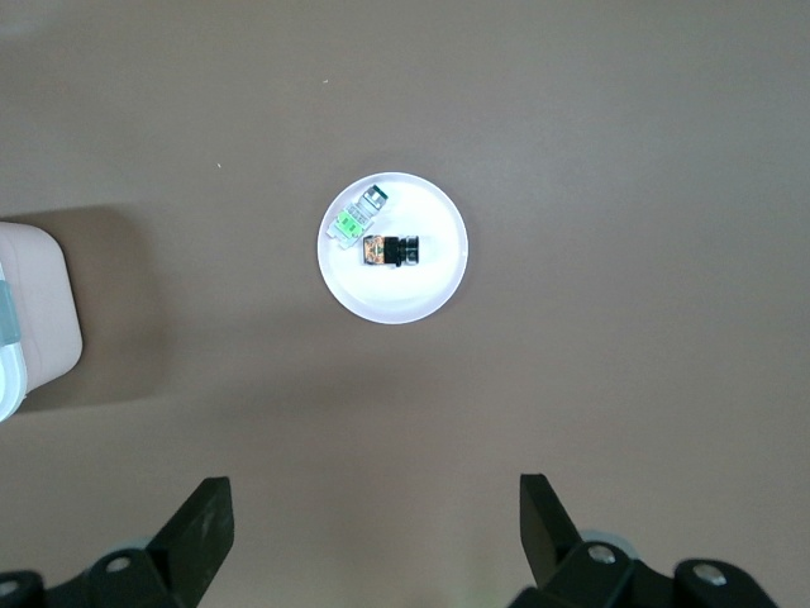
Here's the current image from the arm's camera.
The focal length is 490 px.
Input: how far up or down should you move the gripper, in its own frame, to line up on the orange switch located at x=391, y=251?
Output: It's 7.5 centimetres up.
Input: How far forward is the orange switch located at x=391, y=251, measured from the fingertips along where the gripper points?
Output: About 43.9 centimetres, forward only.
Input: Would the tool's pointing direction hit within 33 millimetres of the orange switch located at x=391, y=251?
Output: Nope.
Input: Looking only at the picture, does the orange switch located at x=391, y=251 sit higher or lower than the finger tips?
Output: In the picture, the orange switch located at x=391, y=251 appears higher than the finger tips.
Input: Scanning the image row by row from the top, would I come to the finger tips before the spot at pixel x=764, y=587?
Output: Yep.
